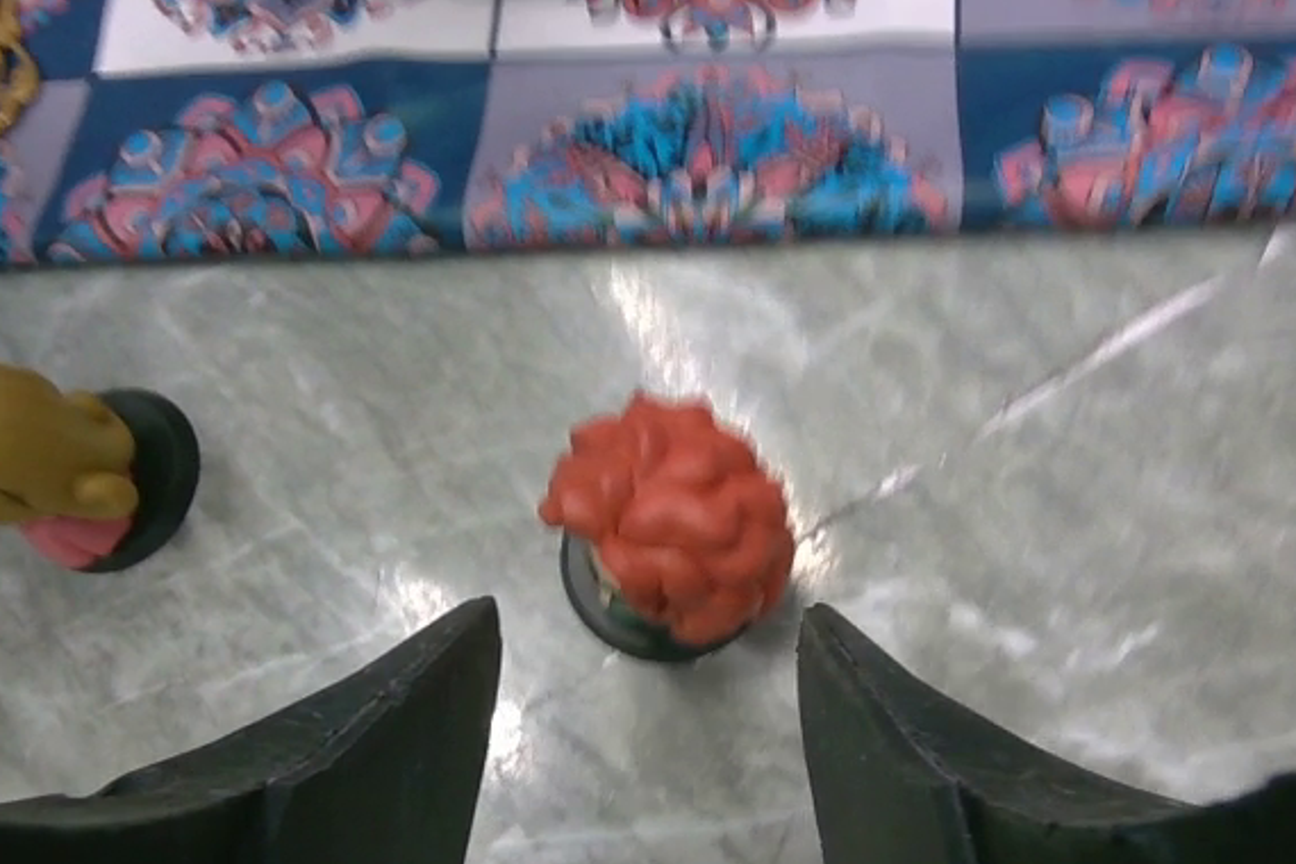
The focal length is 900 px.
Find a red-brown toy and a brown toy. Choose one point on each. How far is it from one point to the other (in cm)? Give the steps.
Red-brown toy: at (669, 510), depth: about 14.2 cm
Brown toy: at (89, 471), depth: about 18.9 cm
Difference in the image plane: about 12.4 cm
Depth difference = 18.9 - 14.2 = 4.7 cm
Distance = sqrt(difference in the image plane^2 + depth difference^2) = sqrt(12.4^2 + 4.7^2) = 13.3 cm
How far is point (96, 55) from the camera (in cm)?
24.7
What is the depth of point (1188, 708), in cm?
17.6
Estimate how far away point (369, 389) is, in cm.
21.6
